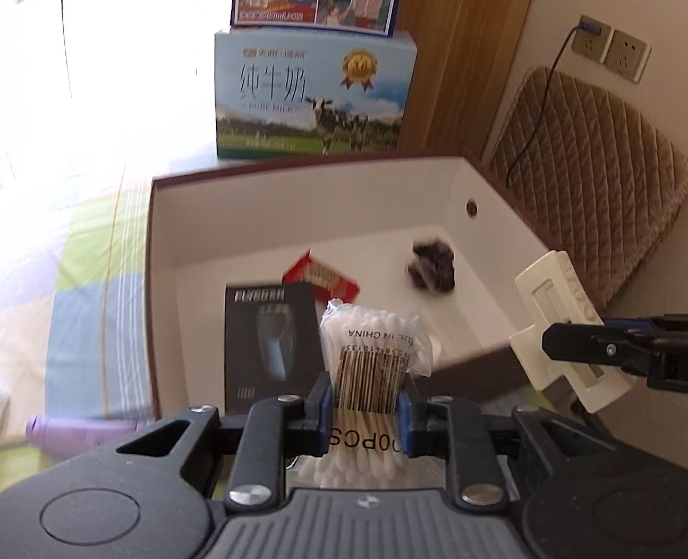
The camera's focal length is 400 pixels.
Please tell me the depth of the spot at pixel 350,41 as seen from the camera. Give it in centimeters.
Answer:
45.2 cm
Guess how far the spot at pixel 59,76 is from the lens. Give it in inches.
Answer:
43.2 in
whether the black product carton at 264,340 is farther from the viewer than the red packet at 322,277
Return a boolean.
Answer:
false
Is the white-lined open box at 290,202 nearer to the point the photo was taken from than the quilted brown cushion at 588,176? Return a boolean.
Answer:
true
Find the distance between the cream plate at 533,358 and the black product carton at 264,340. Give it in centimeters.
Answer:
20.5 cm
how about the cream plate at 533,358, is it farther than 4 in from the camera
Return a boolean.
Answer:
true
